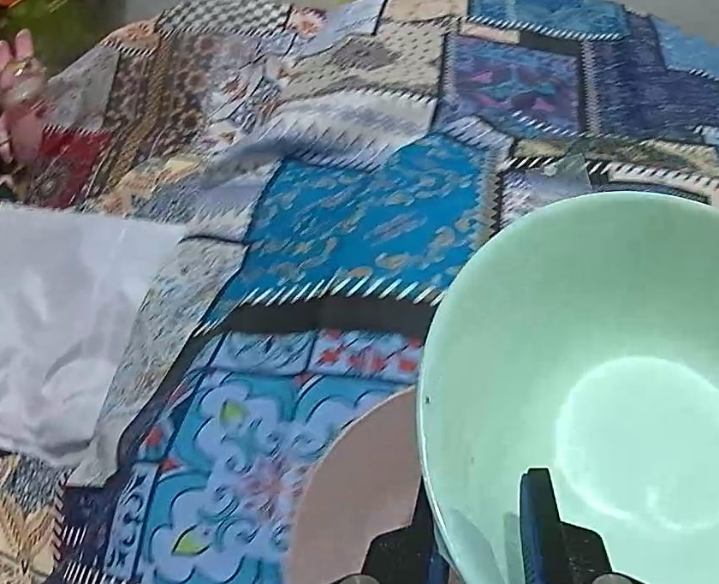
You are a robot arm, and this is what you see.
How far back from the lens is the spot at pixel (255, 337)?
The estimated depth of the spot at pixel (255, 337) from the camera is 317 mm.
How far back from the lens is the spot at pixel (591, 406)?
The estimated depth of the spot at pixel (591, 406) from the camera is 145 mm.
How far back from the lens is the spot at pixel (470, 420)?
The estimated depth of the spot at pixel (470, 420) from the camera is 121 mm.
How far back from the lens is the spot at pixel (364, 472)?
The estimated depth of the spot at pixel (364, 472) from the camera is 183 mm.
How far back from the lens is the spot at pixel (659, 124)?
The estimated depth of the spot at pixel (659, 124) from the camera is 541 mm.
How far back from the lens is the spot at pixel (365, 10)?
The estimated depth of the spot at pixel (365, 10) from the camera is 769 mm.
